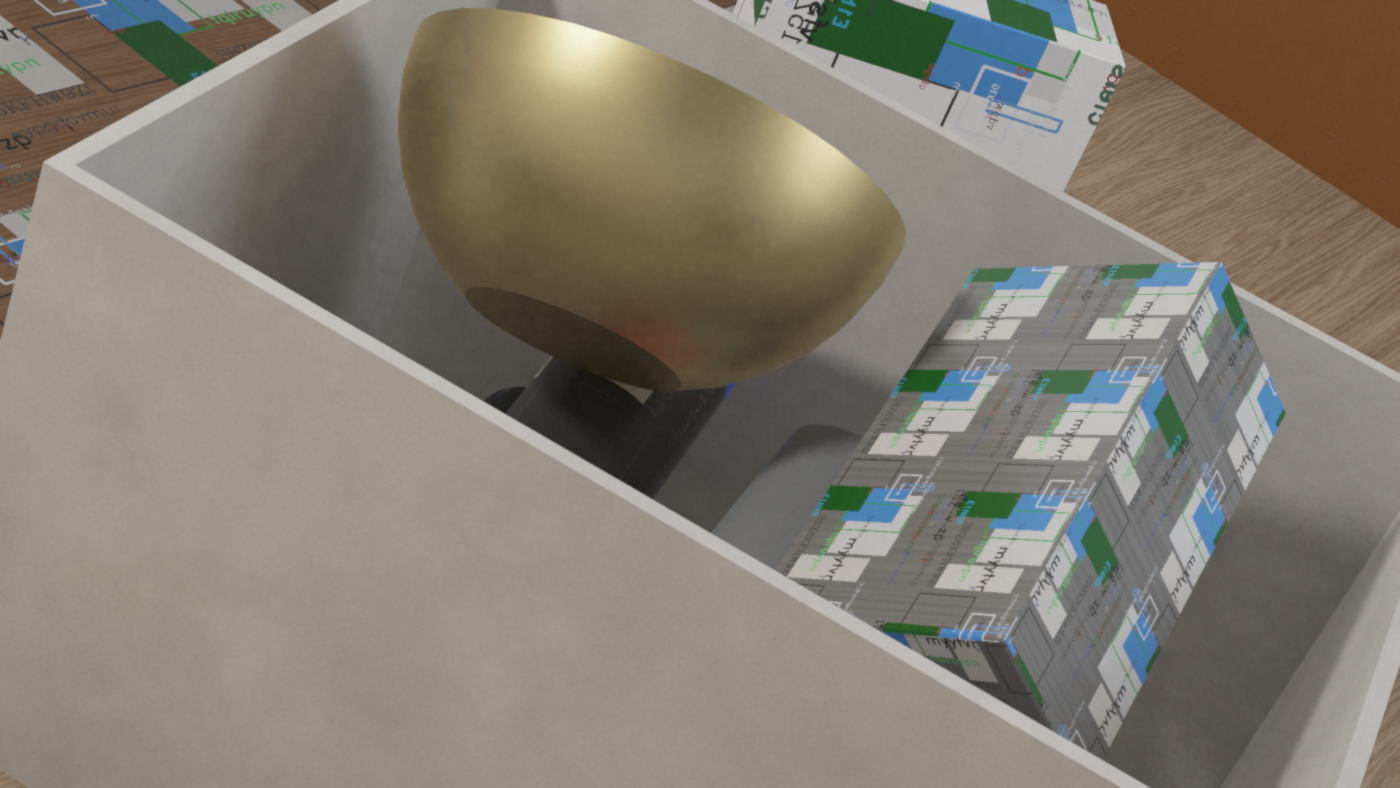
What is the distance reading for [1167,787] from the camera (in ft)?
3.28

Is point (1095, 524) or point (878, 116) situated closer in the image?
point (1095, 524)

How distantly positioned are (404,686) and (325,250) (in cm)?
25.2

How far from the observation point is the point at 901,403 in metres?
0.82

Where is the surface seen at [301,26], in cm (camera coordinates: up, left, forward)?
(12.0, 13.0, 82.2)

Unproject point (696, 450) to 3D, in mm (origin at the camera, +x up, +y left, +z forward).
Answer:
(-23, 1, 1022)

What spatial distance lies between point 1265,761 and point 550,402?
281 millimetres

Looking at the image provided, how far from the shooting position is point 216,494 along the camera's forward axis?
0.73 m

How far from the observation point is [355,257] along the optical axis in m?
0.98

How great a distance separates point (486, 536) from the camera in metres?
0.70

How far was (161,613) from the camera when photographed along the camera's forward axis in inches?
30.08

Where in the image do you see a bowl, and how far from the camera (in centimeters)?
(631, 203), 76.9 centimeters

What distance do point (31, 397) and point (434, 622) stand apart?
140 mm

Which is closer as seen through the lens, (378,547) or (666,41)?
(378,547)

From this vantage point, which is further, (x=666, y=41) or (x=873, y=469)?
(x=666, y=41)

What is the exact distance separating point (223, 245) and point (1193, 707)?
413 mm

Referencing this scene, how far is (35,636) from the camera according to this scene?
79.0 cm

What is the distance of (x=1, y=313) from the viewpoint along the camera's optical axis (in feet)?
6.88
